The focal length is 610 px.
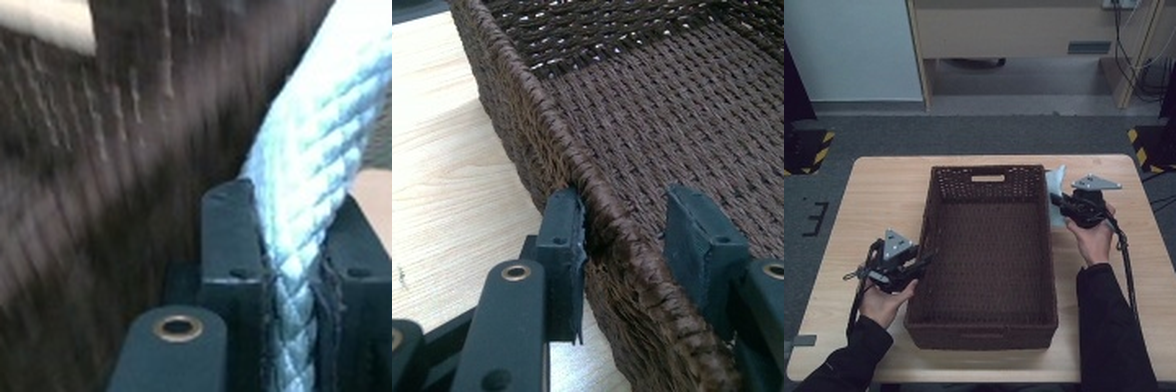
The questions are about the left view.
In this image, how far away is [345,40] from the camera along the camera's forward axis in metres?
0.087

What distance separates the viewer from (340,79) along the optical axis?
0.284 ft

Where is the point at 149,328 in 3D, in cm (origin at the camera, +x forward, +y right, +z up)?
(7.0, -0.5, -1.5)

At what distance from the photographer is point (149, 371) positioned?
6.3cm

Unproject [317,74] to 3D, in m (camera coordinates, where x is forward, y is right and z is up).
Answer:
(0.088, 0.018, 0.018)

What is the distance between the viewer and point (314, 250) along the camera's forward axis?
8.6cm

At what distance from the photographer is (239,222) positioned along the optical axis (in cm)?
9.0

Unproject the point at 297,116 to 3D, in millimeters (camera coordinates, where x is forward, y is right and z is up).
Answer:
(89, 15, 12)

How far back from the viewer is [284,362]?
84 millimetres

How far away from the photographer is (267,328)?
8.3cm

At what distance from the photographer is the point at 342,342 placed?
7.7cm

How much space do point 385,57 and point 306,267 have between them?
0.032 m

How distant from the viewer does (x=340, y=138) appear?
0.285 feet
